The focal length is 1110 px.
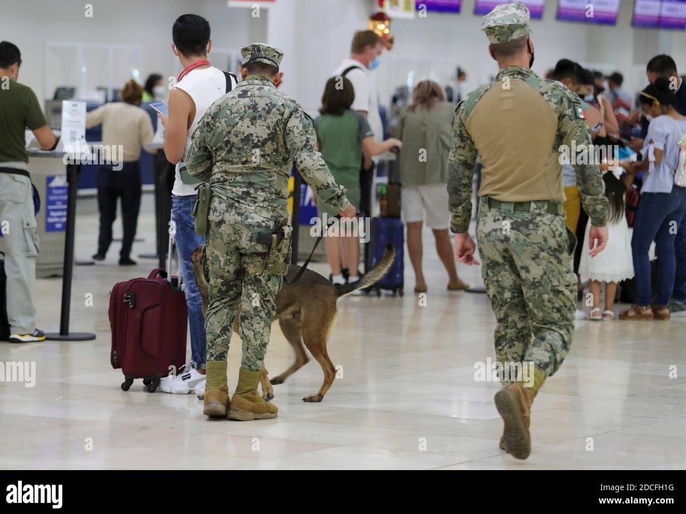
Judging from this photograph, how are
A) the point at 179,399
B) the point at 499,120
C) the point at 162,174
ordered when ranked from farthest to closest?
the point at 162,174, the point at 179,399, the point at 499,120

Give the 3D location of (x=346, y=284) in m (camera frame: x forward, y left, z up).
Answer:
(6.02, -0.02, -0.15)

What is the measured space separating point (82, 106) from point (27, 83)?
14.7m

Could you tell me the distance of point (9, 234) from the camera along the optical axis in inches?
288

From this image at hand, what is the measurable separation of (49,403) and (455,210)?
93.7 inches

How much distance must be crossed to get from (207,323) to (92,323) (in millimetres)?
3362

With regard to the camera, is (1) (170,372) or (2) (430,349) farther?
(2) (430,349)

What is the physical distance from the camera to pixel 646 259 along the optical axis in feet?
28.2

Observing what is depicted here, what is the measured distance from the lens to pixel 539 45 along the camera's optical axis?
29.7 metres

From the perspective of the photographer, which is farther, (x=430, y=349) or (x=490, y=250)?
(x=430, y=349)

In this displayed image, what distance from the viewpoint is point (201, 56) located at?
18.9 feet

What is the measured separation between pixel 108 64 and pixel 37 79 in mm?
1559

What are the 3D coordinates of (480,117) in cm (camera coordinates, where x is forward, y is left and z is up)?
(454, -56, 57)

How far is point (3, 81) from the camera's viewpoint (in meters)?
7.17

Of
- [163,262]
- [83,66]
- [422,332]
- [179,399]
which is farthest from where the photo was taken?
[83,66]

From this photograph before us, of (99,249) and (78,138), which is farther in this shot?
(99,249)

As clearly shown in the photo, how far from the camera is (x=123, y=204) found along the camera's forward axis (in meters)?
12.2

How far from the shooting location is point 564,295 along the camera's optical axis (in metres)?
4.49

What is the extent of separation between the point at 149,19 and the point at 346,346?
17.9 meters

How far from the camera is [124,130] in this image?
12138 millimetres

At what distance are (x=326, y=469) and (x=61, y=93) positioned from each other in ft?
55.8

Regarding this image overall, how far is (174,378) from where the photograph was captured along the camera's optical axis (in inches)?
235

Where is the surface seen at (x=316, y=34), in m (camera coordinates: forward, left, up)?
(12.45, 0.30, 2.51)
